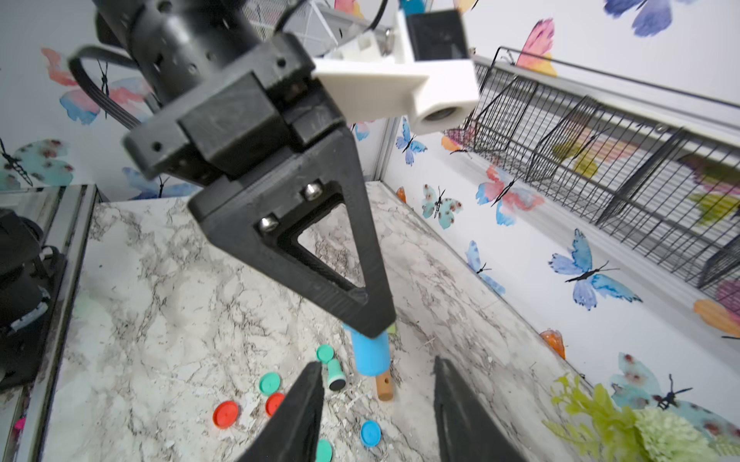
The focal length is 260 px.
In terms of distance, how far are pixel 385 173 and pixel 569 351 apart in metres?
0.667

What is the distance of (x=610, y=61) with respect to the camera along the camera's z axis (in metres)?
0.415

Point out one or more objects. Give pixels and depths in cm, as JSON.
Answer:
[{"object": "loose blue cap", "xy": [371, 433], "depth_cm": 33.5}, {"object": "wooden handle", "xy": [385, 385], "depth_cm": 35.9}]

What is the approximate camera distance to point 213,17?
92 millimetres

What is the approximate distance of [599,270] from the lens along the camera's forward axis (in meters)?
0.465

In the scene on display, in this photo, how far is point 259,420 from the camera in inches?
12.61

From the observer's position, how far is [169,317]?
0.386 metres

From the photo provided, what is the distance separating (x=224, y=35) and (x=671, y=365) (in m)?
0.666

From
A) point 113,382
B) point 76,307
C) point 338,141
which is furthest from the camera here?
point 76,307

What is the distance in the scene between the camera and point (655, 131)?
14.45 inches

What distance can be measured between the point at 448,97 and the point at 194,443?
15.89 inches

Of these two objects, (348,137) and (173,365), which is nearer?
(348,137)

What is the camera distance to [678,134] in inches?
13.35

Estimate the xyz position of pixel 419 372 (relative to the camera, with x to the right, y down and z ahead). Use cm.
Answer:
(7.7, 21.4, 41.6)

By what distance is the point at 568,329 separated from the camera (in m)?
0.514

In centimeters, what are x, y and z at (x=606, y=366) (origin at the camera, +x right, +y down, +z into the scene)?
(42.9, 23.4, 47.3)

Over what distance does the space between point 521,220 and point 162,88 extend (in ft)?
2.026

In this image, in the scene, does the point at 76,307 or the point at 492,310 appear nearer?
the point at 76,307
